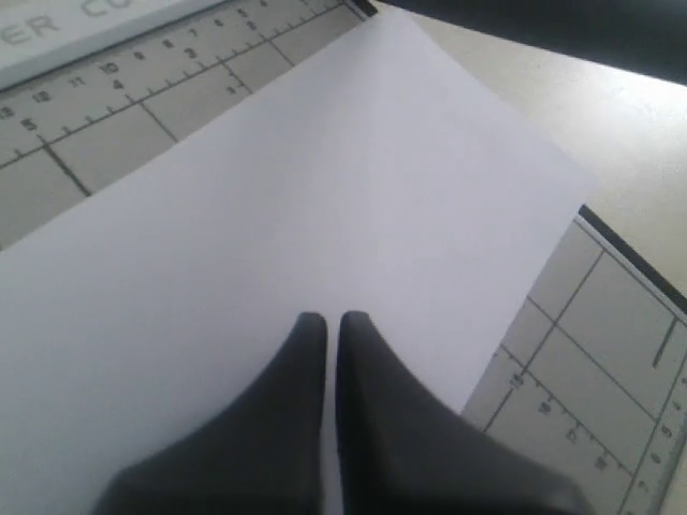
What left-right and up-down translation of the end effector aligns it with the paper at (321,182), leaving depth alone? (in cm)
Answer: left 0.8; up 2.9
Along the gripper's pointing direction, how far is the fingertip plane from the paper at (321,182)? (in cm)
Answer: 5.8
